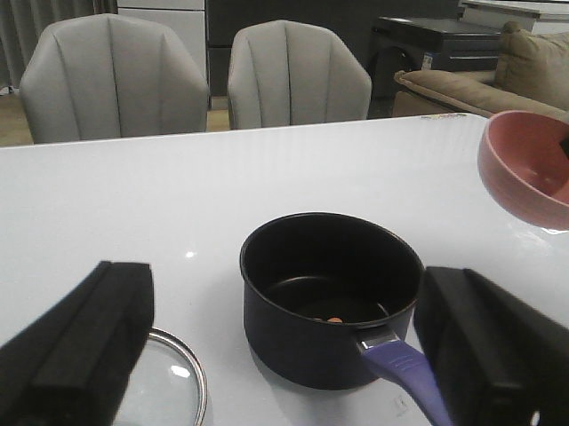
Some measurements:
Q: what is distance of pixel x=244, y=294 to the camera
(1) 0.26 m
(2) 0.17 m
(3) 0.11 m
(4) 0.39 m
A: 4
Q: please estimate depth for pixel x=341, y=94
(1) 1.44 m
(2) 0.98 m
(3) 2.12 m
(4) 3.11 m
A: 1
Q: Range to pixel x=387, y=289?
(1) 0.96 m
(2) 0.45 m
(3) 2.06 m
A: 2
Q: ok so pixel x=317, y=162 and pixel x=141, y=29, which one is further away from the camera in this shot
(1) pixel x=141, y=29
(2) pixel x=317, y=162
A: 1
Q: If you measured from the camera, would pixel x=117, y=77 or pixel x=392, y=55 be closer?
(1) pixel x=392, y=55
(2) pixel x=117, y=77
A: 2
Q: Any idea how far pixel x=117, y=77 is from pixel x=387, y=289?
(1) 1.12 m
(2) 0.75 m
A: 1
